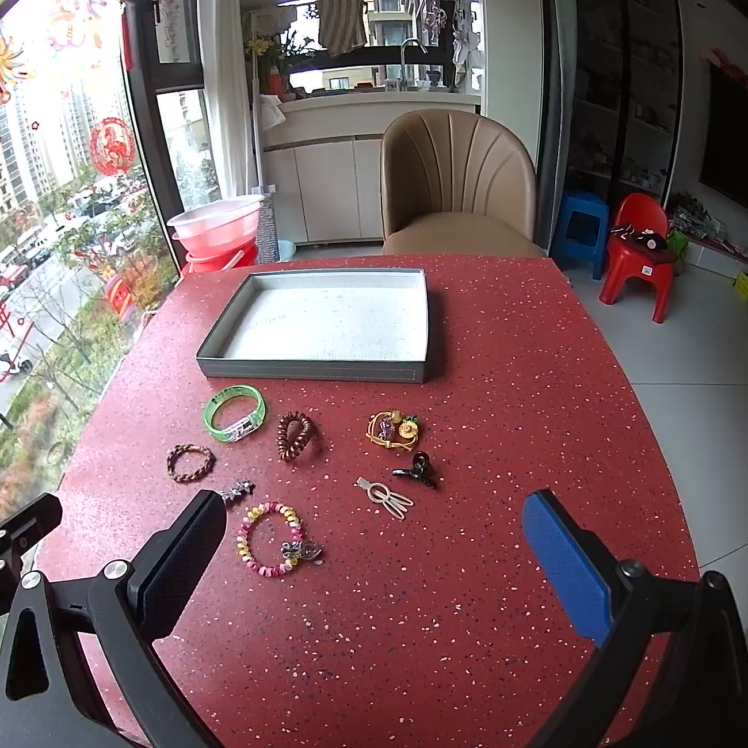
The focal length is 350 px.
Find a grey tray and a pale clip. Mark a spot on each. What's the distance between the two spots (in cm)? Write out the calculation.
Grey tray: at (313, 371), depth ≈ 41.1 cm
Pale clip: at (385, 497), depth ≈ 31.6 cm
Difference across the image ≈ 14.6 cm
Depth difference = 41.1 - 31.6 = 9.5 cm
Total distance = √(difference across the image² + depth difference²) = √(14.6² + 9.5²) = 17.4 cm
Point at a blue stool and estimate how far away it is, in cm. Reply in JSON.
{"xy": [583, 229], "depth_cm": 150.7}
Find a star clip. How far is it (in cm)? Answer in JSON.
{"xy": [236, 491], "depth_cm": 31.9}
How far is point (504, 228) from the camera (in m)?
1.01
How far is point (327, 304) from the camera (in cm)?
52.3
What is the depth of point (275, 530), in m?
0.30
